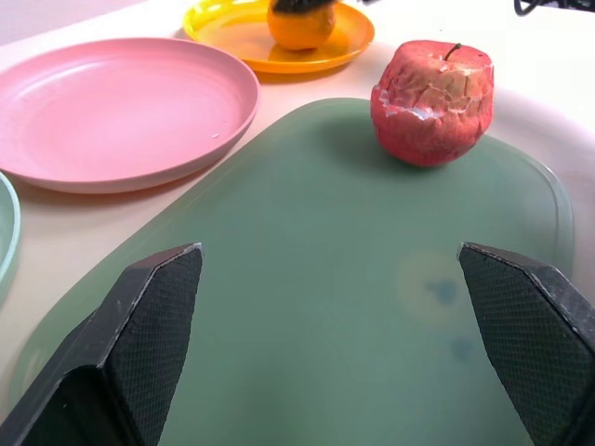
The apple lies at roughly 8.4 in from the camera.
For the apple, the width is 2.9 in.
